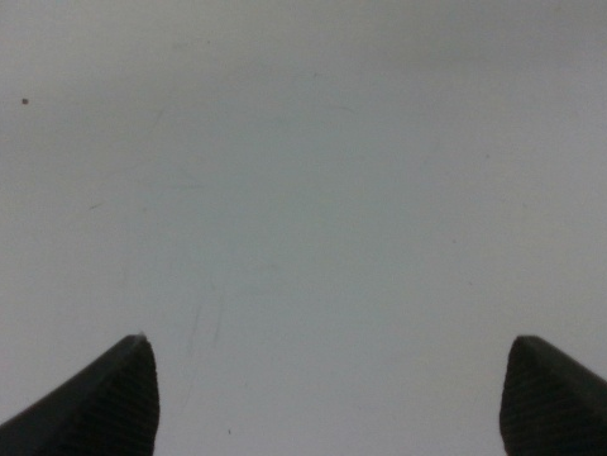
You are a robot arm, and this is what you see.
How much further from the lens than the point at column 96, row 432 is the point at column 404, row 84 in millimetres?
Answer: 198 mm.
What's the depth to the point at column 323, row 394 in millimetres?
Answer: 263 mm.
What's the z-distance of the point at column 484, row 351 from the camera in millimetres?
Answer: 263 mm.
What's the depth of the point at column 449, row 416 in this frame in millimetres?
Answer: 259 mm.
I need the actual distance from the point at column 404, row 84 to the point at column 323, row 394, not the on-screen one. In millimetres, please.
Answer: 155 mm.
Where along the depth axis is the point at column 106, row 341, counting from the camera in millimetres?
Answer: 272 mm.
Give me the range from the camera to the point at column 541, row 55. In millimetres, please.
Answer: 286 mm.
